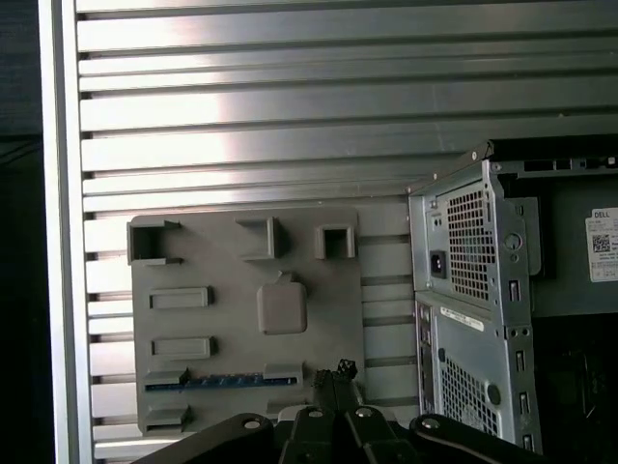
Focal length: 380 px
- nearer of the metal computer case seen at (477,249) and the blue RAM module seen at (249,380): The metal computer case.
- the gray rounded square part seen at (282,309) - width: 0.028 m.
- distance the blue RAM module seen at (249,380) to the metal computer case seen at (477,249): 0.225 m.
